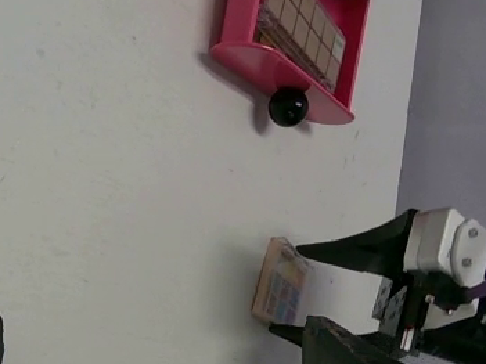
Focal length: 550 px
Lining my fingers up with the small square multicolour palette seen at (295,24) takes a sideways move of 9 cm right.
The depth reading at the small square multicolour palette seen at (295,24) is 39 cm.
